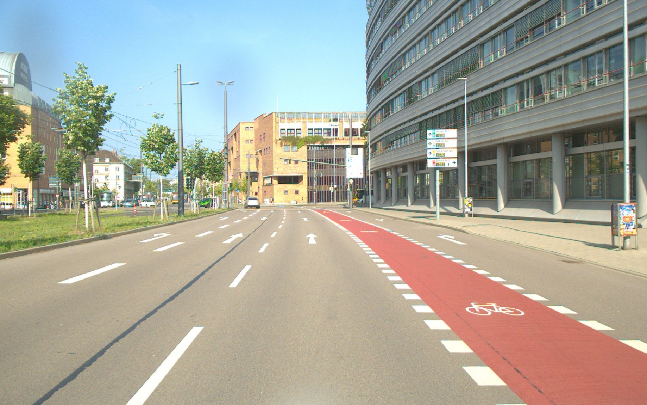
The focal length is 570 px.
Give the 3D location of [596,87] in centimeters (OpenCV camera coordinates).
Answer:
(1188, -477, 2458)

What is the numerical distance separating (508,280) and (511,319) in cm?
354

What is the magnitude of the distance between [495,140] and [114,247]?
24618mm

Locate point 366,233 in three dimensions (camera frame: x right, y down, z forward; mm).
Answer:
(1731, 1188, 22997)

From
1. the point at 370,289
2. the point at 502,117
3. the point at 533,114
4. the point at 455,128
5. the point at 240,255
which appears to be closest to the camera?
the point at 370,289

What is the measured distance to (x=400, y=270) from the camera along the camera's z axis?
11647mm

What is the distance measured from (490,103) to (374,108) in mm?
32028

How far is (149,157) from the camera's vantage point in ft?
111

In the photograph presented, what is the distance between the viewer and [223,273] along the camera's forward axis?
1125cm

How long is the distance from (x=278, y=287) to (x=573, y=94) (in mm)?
21687

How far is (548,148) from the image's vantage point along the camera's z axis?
101ft

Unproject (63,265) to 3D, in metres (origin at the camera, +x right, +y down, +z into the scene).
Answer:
(-5.50, 1.27, 12.06)

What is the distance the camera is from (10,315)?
7156 mm

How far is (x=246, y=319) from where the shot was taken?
7.01 metres

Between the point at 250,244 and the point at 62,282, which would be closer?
the point at 62,282

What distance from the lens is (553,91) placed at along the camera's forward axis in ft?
92.1

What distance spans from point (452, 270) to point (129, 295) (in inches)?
254

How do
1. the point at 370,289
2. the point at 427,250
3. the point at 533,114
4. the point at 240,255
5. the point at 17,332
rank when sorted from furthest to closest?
the point at 533,114 > the point at 427,250 > the point at 240,255 > the point at 370,289 > the point at 17,332

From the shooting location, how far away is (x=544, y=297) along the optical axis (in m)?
8.81

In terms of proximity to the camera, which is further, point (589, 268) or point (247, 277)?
point (589, 268)

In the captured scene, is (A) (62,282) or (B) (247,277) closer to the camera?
(A) (62,282)

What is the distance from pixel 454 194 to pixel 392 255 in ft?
99.3

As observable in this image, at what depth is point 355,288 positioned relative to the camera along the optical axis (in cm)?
946
